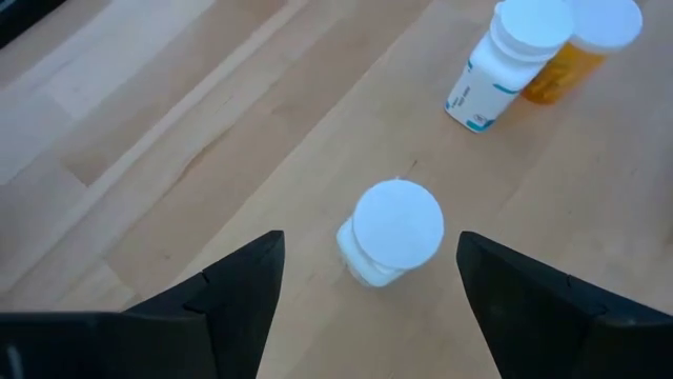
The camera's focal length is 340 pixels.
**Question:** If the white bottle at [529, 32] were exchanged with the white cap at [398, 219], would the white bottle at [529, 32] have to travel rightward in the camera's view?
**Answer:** no

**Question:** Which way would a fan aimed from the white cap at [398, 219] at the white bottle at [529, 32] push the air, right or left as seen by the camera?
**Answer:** right

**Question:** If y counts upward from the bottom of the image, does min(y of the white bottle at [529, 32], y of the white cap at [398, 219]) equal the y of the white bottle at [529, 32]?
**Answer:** no

